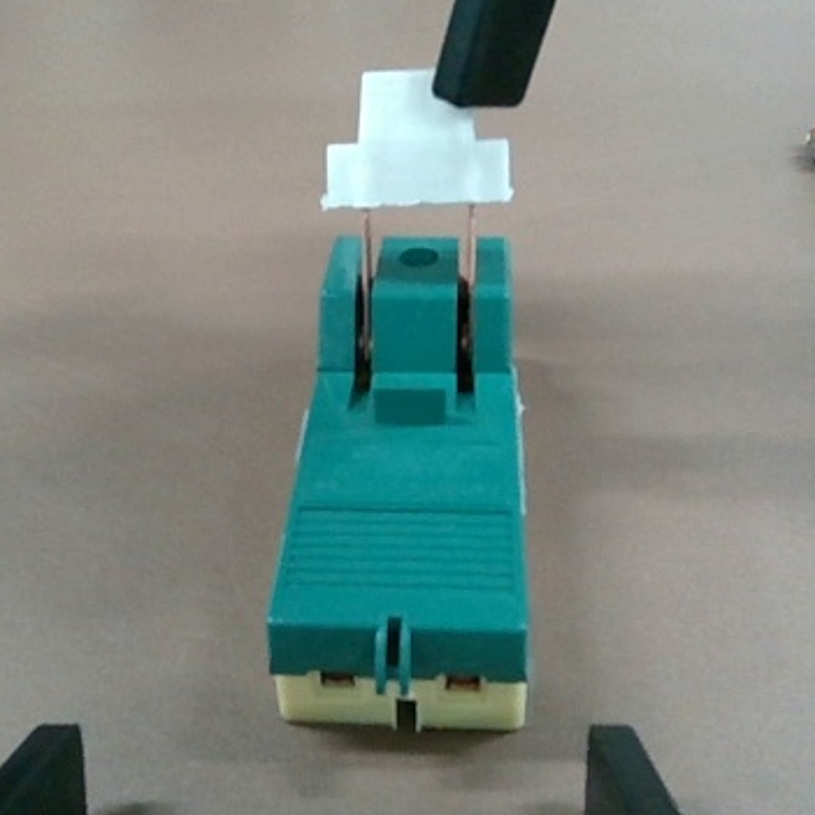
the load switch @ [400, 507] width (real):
43 mm.
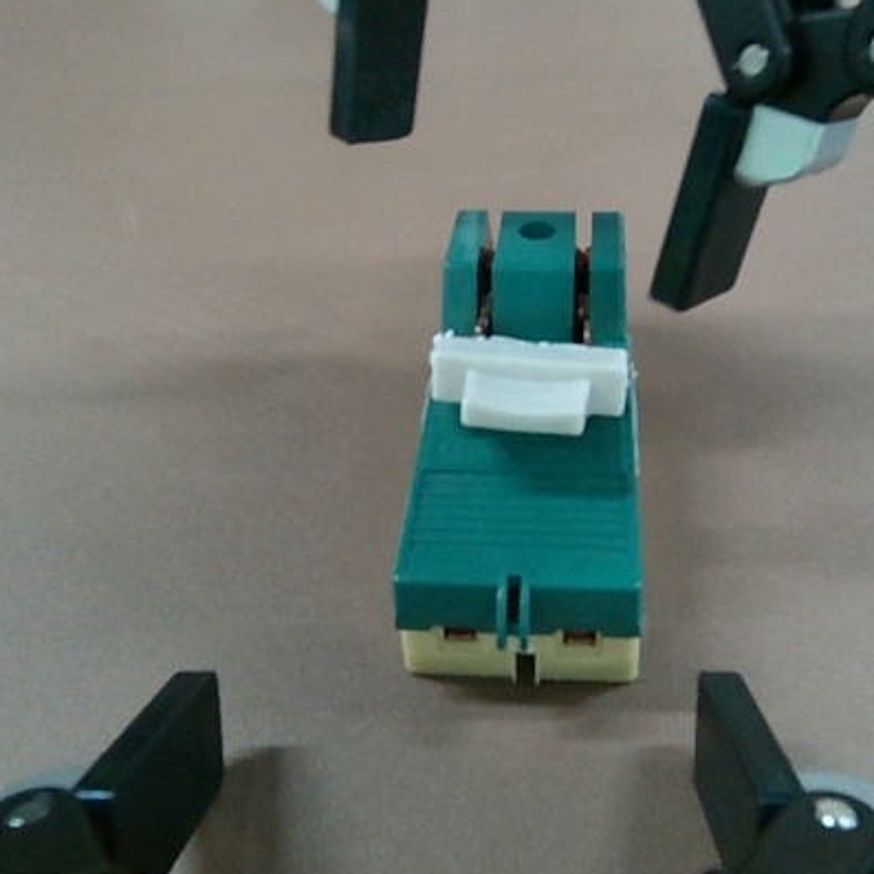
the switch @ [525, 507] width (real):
43 mm.
